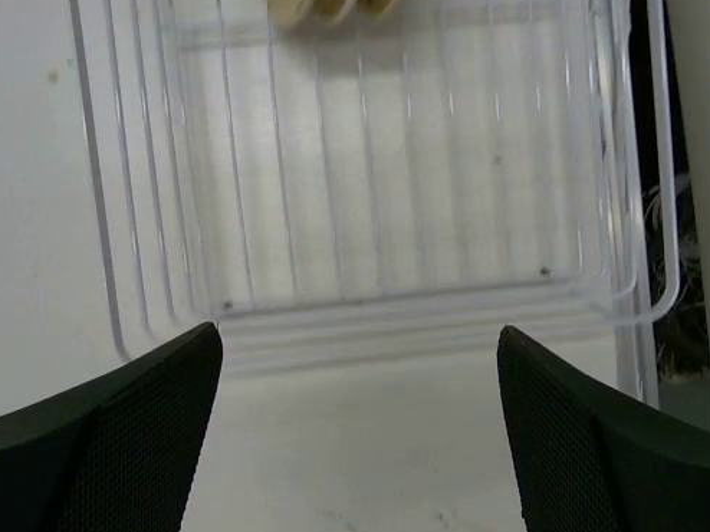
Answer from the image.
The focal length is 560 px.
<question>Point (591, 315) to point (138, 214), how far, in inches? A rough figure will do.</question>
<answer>13 in</answer>
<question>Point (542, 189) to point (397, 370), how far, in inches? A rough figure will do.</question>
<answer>7 in</answer>
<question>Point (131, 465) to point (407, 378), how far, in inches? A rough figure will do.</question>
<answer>13 in</answer>
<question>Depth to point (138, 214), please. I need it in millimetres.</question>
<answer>410 mm</answer>
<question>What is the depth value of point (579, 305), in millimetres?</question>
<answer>415 mm</answer>
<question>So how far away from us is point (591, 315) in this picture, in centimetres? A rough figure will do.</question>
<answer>42 cm</answer>
